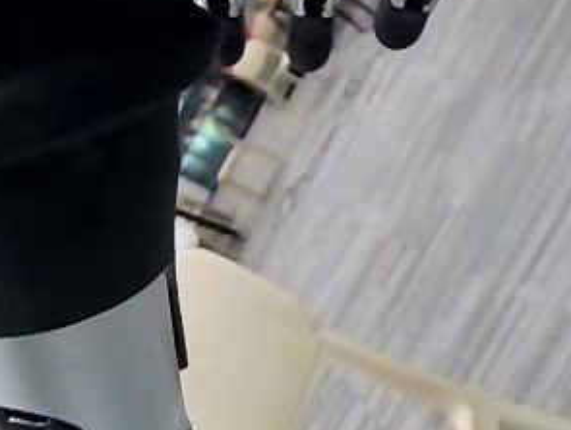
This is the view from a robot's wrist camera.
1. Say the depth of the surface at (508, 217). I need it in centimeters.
141.3
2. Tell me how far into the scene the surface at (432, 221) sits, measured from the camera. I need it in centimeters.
174.3
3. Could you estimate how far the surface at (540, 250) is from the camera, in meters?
1.255
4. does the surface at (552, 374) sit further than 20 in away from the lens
yes
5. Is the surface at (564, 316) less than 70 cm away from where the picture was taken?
no
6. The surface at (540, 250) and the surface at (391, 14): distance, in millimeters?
1184
